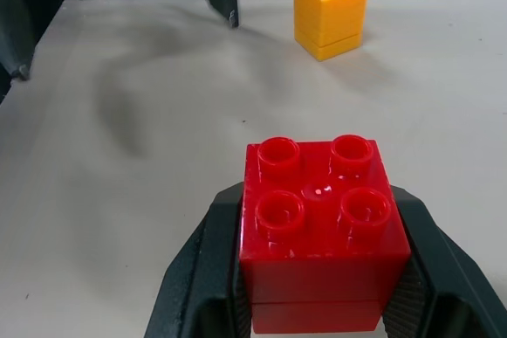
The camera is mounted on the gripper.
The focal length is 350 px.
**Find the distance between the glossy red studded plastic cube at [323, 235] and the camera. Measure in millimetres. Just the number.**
64

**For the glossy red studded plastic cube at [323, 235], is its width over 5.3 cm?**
no

